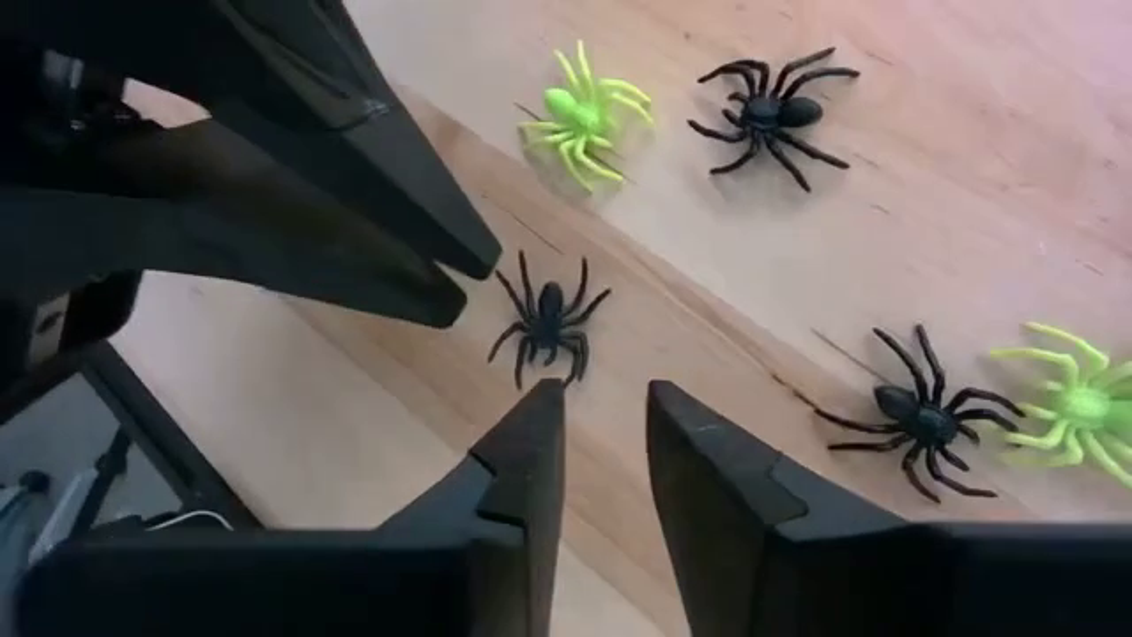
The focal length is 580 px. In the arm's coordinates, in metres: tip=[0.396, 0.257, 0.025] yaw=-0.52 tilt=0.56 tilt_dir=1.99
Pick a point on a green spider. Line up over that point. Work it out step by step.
Green spider: at (1090, 406)
Spot straight below the gripper: (657, 393)
Error right in the picture: about 0.076 m
Error up in the picture: about 0.003 m
Picture right, in the arm's axes = (cos(yaw), sin(yaw)) = (cos(-0.52), sin(-0.52)) = (0.868, -0.497)
Picture up, in the arm's axes = (-sin(yaw), cos(yaw)) = (0.497, 0.868)
Move = error right * picture right + error up * picture up = 0.076 * (0.868, -0.497) + 0.003 * (0.497, 0.868) = (0.067, -0.035) m
Goal = tip + move = (0.396, 0.257) + (0.067, -0.035) = (0.463, 0.222) m
Distance to move = sqrt(0.067^2 + (-0.035)^2) = 0.076 m
Lined up already (within 0.02 m)? 0.076 >= 0.02, so no
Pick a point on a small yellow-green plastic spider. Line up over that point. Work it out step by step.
Small yellow-green plastic spider: at (579, 126)
Spot straight below the gripper: (657, 393)
Error right in the picture: about -0.019 m
Error up in the picture: about 0.062 m
Picture right, in the arm's axes = (cos(yaw), sin(yaw)) = (cos(-0.52), sin(-0.52)) = (0.868, -0.497)
Picture up, in the arm's axes = (-sin(yaw), cos(yaw)) = (0.497, 0.868)
Move = error right * picture right + error up * picture up = -0.019 * (0.868, -0.497) + 0.062 * (0.497, 0.868) = (0.014, 0.063) m
Goal = tip + move = (0.396, 0.257) + (0.014, 0.063) = (0.410, 0.320) m
Distance to move = sqrt(0.014^2 + 0.063^2) = 0.065 m
Lined up already (within 0.02 m)? 0.065 >= 0.02, so no
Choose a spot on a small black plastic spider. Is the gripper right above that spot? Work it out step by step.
Small black plastic spider: at (543, 321)
Spot straight below the gripper: (657, 393)
Error right in the picture: about -0.030 m
Error up in the picture: about 0.015 m
Picture right, in the arm's axes = (cos(yaw), sin(yaw)) = (cos(-0.52), sin(-0.52)) = (0.868, -0.497)
Picture up, in the arm's axes = (-sin(yaw), cos(yaw)) = (0.497, 0.868)
Move = error right * picture right + error up * picture up = -0.030 * (0.868, -0.497) + 0.015 * (0.497, 0.868) = (-0.019, 0.028) m
Goal = tip + move = (0.396, 0.257) + (-0.019, 0.028) = (0.377, 0.285) m
Distance to move = sqrt((-0.019)^2 + 0.028^2) = 0.034 m
Lined up (within 0.02 m)? 0.034 >= 0.02, so no
